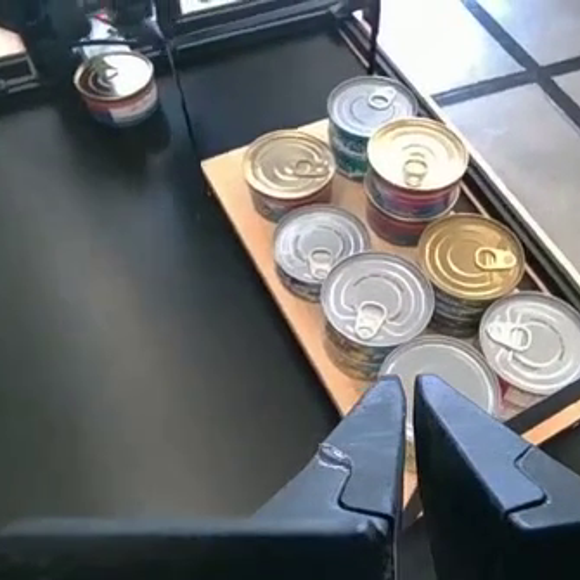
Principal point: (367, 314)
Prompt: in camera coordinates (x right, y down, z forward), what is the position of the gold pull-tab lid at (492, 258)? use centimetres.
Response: 10.3, -4.0, 45.2

